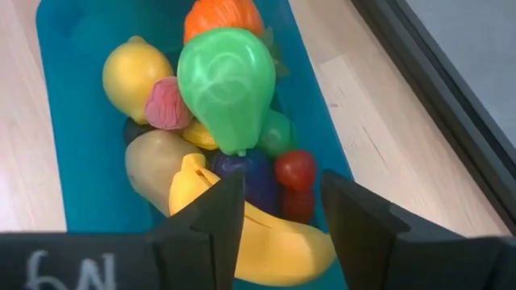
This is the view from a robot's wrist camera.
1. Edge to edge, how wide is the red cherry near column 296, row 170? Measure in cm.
2.3 cm
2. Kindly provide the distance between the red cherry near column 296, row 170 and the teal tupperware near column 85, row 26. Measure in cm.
14.7 cm
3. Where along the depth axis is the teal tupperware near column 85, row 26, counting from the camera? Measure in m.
0.149 m
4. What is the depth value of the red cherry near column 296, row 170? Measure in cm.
15.1 cm
